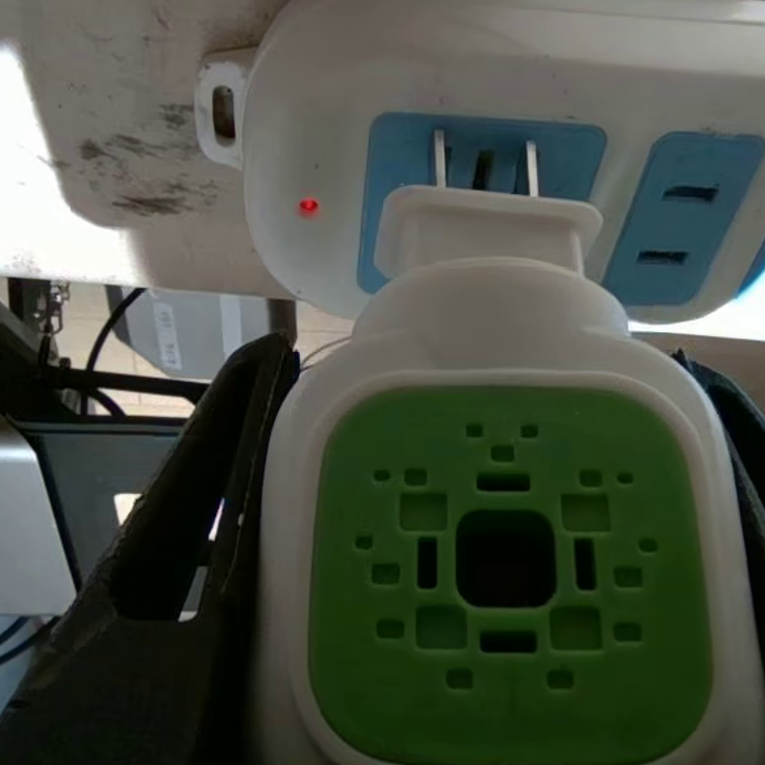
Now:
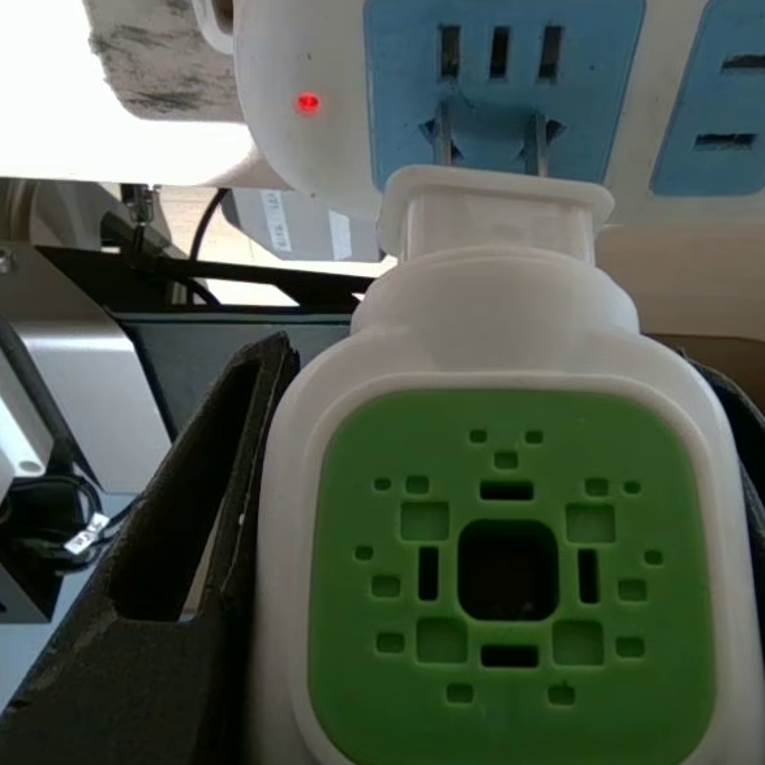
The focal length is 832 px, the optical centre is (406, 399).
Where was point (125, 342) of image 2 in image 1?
[27, 451]
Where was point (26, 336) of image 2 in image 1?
out of view
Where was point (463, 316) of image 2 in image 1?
moved
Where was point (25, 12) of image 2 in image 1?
[5, 116]
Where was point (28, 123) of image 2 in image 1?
out of view
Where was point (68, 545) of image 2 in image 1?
out of view
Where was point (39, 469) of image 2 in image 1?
out of view
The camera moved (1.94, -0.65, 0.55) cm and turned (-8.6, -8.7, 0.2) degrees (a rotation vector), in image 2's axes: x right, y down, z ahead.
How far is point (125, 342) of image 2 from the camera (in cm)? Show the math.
Match in image 1: (27, 451)
Lens distortion: small
Without the rotation = (27, 451) rotated by (8.6, 8.7, -0.2) degrees = (170, 327)
Disparity in x = 170 − 125 = 45 px
Pixels from centre = 170 − 406 = -236 px
Depth = (focal length × move right − pixels from centre × move ahead) / disparity = (832 × 1.94 − (-236) × 0.55) / 45 = (1614.08 − (-129.8)) / 45 = 1743.88 / 45 = 38.8 cm
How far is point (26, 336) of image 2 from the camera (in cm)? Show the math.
Match in image 1: out of view, so can't triangulate
Depth by eye ≈ 38.6 cm
